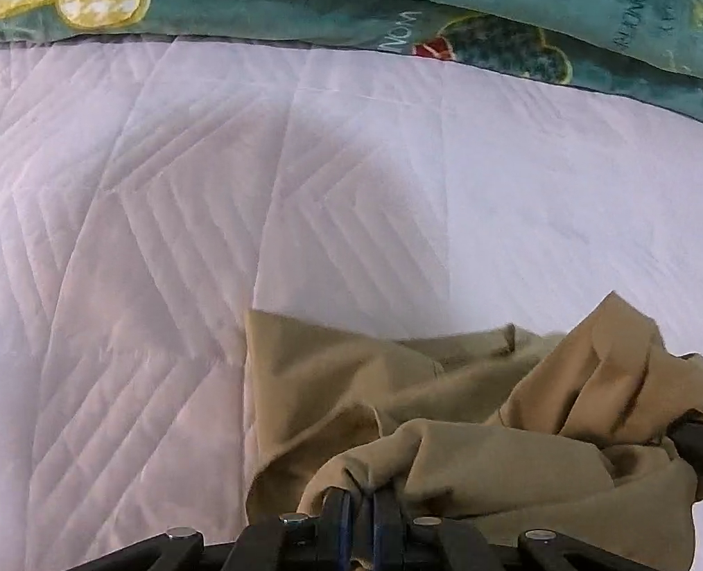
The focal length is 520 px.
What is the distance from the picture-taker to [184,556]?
0.254ft

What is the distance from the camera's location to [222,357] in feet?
0.997

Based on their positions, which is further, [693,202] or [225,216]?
[693,202]

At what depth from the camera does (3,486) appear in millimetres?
240

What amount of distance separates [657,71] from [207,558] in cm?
65.0

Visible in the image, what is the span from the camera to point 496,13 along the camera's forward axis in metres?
0.423

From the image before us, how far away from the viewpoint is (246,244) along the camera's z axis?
0.348 meters

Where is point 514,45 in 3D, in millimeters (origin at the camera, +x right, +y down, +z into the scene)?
(164, -259, 488)

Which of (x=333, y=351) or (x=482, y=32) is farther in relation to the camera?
(x=482, y=32)

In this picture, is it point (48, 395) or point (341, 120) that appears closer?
point (48, 395)

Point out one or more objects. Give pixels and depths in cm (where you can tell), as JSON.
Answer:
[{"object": "pale pink quilted bedspread", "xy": [101, 281], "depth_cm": 31.6}, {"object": "crumpled khaki cotton garment", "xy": [448, 420]}]

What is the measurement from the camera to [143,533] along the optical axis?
9.61 inches

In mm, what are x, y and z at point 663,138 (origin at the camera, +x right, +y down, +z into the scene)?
(362, -190, 523)

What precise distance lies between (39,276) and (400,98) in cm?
33.2

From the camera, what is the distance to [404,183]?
401 millimetres

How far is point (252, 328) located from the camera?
306 millimetres

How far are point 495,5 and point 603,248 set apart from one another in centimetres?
24.0

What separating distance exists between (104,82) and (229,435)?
338 millimetres
